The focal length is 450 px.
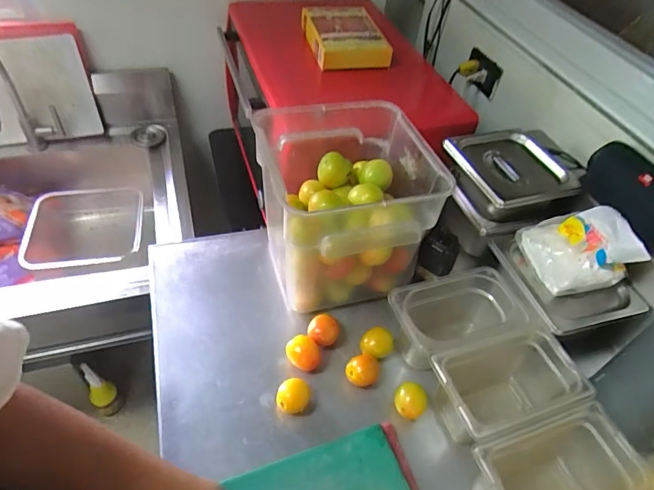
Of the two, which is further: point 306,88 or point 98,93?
point 98,93

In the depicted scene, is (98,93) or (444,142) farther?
(98,93)

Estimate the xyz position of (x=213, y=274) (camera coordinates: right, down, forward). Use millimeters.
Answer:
(-177, 46, 699)

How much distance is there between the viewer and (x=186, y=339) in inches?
24.51

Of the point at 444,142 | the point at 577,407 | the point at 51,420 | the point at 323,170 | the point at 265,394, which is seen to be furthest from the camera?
the point at 444,142

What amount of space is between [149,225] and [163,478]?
3.444ft

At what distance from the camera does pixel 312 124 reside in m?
0.66

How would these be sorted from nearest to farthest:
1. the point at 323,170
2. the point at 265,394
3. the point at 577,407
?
1. the point at 577,407
2. the point at 265,394
3. the point at 323,170

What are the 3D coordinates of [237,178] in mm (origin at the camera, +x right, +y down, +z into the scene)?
(-285, -212, 1414)

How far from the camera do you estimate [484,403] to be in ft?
1.97

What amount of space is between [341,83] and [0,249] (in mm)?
857

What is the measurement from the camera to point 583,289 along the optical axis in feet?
2.01

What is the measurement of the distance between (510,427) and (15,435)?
1.547 feet

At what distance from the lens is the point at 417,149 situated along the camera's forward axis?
601 millimetres

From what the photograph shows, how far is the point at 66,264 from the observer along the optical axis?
869 millimetres

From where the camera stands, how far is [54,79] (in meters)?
1.04

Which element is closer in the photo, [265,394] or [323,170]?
[265,394]

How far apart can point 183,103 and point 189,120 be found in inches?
2.27

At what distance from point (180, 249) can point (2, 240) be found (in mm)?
590

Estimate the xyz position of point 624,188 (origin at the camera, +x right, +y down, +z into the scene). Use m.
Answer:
(0.440, -0.084, 0.660)

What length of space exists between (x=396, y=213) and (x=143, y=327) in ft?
2.30

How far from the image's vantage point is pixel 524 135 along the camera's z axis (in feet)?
2.51

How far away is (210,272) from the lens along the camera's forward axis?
2.297 feet
